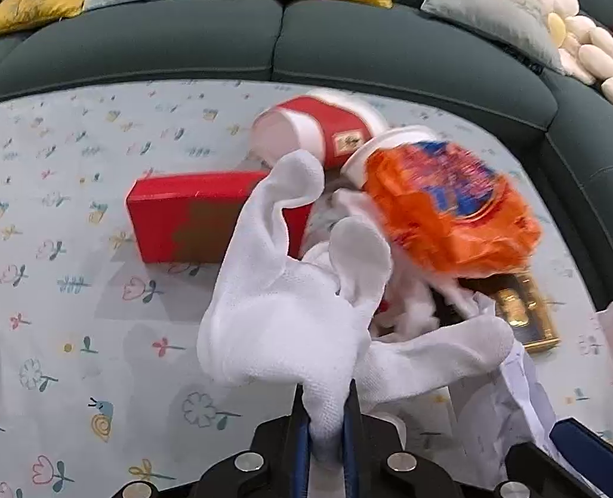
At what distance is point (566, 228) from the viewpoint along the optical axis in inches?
28.39

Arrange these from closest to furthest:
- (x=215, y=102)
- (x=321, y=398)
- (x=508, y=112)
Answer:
(x=321, y=398) < (x=215, y=102) < (x=508, y=112)

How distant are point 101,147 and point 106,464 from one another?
0.24 metres

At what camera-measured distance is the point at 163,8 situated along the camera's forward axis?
0.68 m

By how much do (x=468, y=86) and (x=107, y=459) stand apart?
2.868 ft

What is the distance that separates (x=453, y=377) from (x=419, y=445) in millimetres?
54

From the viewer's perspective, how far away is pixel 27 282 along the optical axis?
0.18 metres

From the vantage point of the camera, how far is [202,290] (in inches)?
7.52

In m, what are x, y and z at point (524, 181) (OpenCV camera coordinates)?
(0.214, -0.073, 0.316)

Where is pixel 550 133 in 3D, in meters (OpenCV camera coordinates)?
(0.600, -0.311, 0.743)

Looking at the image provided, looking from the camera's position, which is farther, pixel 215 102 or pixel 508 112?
pixel 508 112

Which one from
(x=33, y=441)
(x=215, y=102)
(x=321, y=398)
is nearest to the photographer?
(x=321, y=398)

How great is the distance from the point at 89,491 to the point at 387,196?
7.79 inches

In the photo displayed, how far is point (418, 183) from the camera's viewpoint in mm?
183

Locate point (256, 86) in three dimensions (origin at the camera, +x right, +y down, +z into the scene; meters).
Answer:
(-0.052, -0.168, 0.351)

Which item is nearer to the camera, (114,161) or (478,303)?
(478,303)

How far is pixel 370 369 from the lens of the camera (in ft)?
0.40

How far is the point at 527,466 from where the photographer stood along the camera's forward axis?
0.09 meters

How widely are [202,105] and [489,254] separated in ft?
0.90

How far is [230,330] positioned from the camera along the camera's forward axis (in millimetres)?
114

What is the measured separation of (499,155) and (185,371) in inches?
13.76

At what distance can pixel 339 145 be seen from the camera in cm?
24.0
